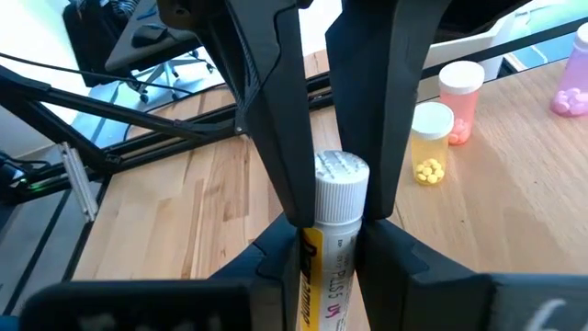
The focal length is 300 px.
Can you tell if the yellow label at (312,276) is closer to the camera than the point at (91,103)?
yes
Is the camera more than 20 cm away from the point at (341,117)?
no
